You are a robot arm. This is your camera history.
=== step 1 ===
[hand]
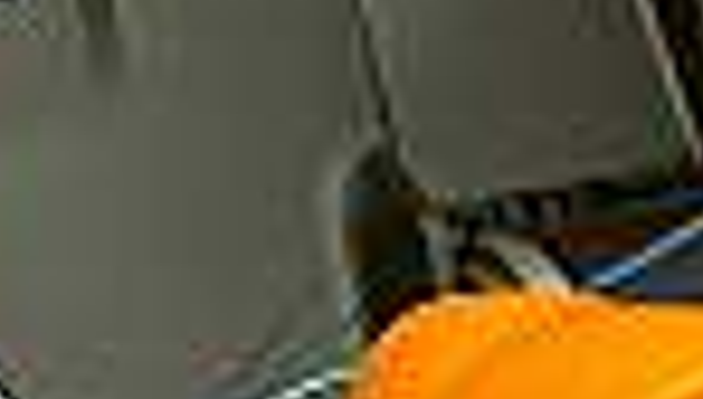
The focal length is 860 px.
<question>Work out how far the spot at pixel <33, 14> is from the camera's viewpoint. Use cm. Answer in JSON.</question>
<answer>{"value_cm": 39.0}</answer>
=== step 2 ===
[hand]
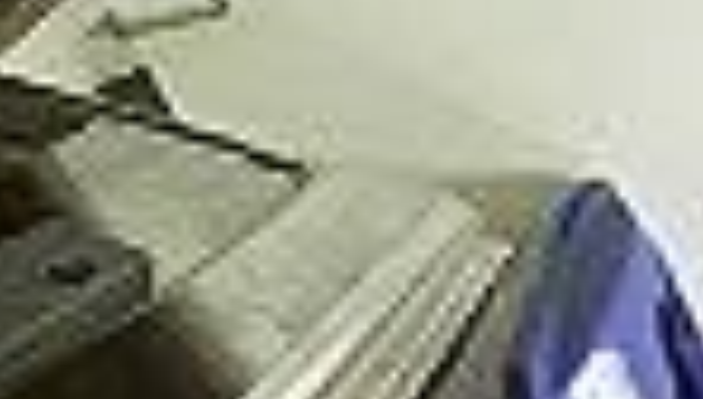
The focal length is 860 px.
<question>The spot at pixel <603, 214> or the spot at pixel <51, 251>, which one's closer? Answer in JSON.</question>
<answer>{"value": "spot at pixel <51, 251>"}</answer>
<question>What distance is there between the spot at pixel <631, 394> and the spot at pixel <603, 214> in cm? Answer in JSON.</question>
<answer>{"value_cm": 21.6}</answer>
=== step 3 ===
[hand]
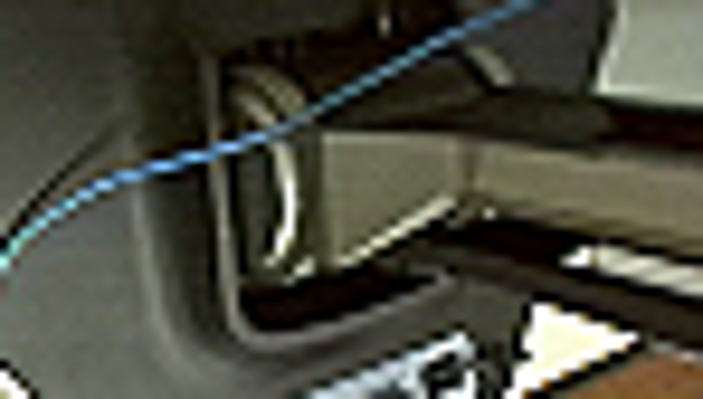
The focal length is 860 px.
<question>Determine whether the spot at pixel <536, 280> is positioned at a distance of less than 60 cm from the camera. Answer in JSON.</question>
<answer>{"value": true}</answer>
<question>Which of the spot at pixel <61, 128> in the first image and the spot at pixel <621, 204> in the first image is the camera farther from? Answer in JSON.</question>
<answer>{"value": "spot at pixel <621, 204> in the first image"}</answer>
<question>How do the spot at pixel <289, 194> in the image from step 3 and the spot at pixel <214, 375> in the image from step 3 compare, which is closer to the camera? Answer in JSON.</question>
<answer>{"value": "spot at pixel <289, 194> in the image from step 3"}</answer>
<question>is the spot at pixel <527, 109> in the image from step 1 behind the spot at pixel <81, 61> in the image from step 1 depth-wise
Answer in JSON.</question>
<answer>{"value": true}</answer>
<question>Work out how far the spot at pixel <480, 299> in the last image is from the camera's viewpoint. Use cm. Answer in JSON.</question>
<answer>{"value_cm": 67.3}</answer>
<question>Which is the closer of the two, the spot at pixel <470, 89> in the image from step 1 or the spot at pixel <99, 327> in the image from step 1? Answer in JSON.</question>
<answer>{"value": "spot at pixel <99, 327> in the image from step 1"}</answer>
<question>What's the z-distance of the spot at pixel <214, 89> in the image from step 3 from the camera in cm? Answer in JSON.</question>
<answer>{"value_cm": 46.8}</answer>
